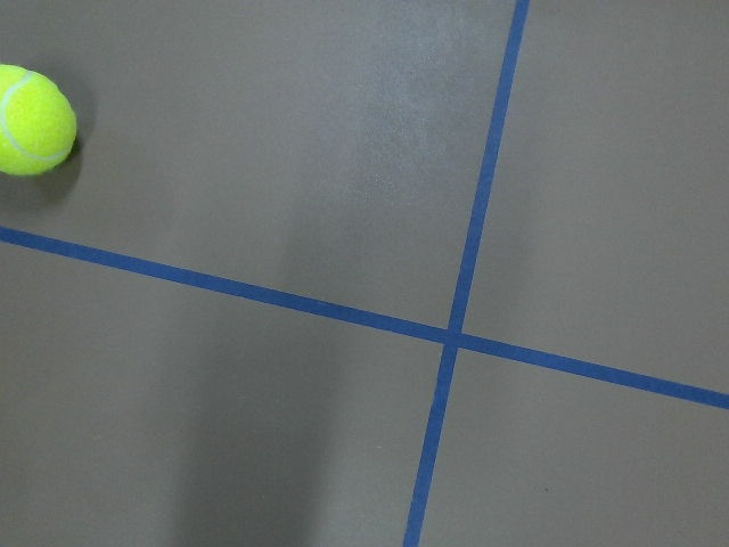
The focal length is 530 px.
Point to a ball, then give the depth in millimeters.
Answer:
[33,120], 320 millimeters

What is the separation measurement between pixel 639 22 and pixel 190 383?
16.84 inches

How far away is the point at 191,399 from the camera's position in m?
0.355

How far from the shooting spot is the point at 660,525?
351 mm

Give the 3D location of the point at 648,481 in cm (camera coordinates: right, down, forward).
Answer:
(19.3, 14.2, 35.5)

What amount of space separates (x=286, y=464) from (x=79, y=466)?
0.137 metres

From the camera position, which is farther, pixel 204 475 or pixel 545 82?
pixel 545 82

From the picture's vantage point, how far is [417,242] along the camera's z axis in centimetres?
37.4

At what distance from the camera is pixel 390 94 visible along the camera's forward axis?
0.390 meters

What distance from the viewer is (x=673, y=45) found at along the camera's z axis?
402mm

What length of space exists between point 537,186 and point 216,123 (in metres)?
0.237

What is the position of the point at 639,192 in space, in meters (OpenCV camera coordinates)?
(0.201, -0.058, 0.384)

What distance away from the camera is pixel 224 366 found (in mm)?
358

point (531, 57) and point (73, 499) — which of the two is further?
point (531, 57)

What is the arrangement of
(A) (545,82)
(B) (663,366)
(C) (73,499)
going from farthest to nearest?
(A) (545,82) → (B) (663,366) → (C) (73,499)

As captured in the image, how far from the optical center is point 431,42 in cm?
39.6

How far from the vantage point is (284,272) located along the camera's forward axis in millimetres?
368

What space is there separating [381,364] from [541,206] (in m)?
0.162
